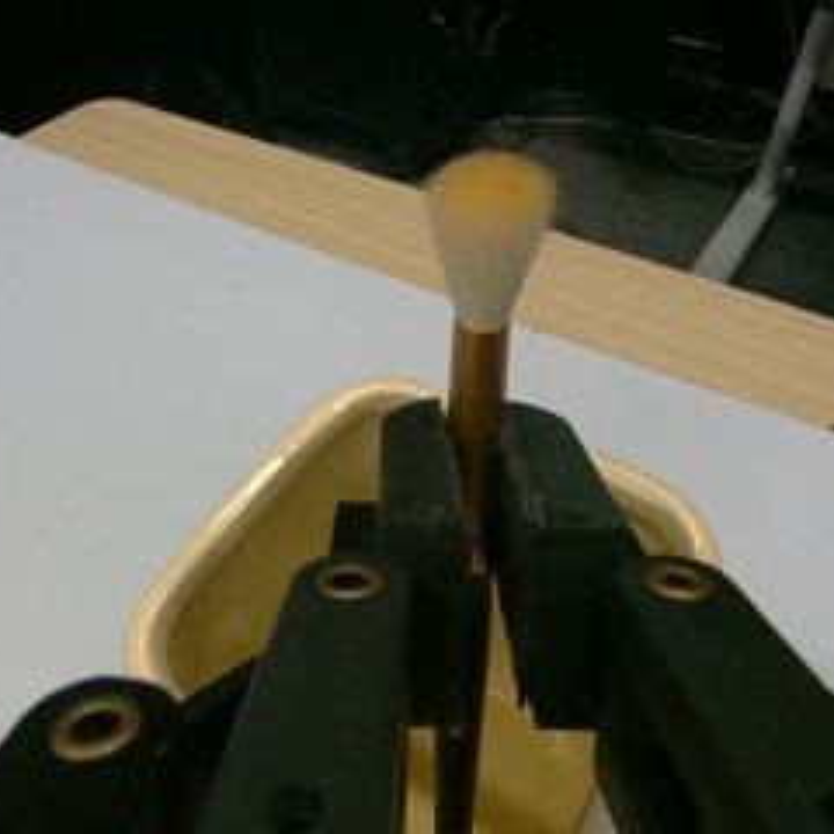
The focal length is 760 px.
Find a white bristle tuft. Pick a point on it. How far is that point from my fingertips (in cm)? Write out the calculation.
Where the fingertips would meet: pixel (461, 460), depth ≈ 11.2 cm
White bristle tuft: pixel (491, 192), depth ≈ 7.8 cm
Ahead = object depth - fingertip depth = 7.8 - 11.2 = -3.4 cm
Right of the fingertips ≈ 0.0 cm
Down from the fingertips ≈ -3.0 cm
Distance = sqrt(ahead^2 + right^2 + down^2) = sqrt((-3.4)^2 + 0.0^2 + (-3.0)^2) = 4.5 cm
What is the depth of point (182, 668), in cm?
12.7
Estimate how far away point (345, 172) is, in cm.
47.5
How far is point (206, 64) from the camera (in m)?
1.443
